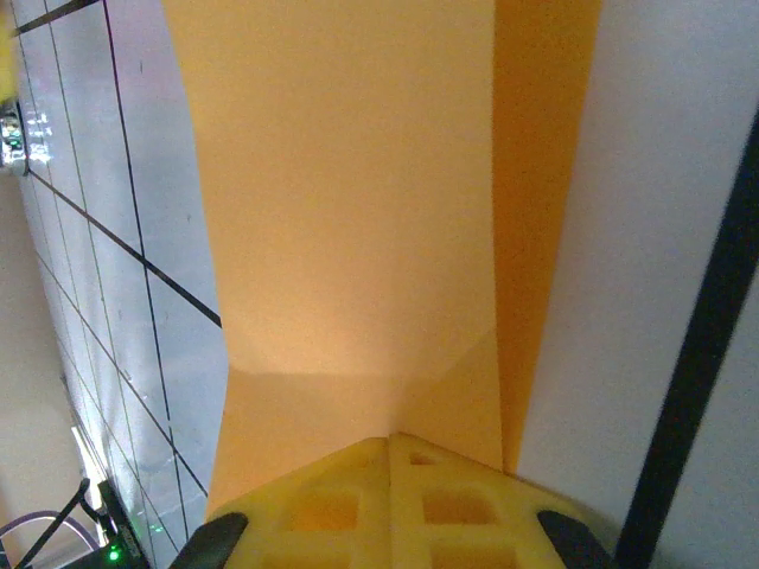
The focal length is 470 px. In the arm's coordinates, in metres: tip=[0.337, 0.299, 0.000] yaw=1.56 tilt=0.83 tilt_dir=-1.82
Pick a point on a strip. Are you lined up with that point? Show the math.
Strip: at (731, 267)
Where the gripper would land if it went straight down: (390, 461)
Offset right in the image ≈ 0.048 m
Offset up in the image ≈ 0.048 m
Image right, in the arm's axes = (cos(yaw), sin(yaw)) = (cos(1.56), sin(1.56)) = (0.011, 1.000)
Image up, in the arm's axes = (-sin(yaw), cos(yaw)) = (-1.000, 0.011)
Move = offset right · image right + offset up · image up = 0.048 · (0.011, 1.000) + 0.048 · (-1.000, 0.011) = (-0.047, 0.049) m
Target = tip + move = (0.337, 0.299) + (-0.047, 0.049) = (0.290, 0.348) m
Distance to move = √((-0.047)² + 0.049²) = 0.068 m
Lined up (within 0.02 m)? 0.068 ≥ 0.02, so no
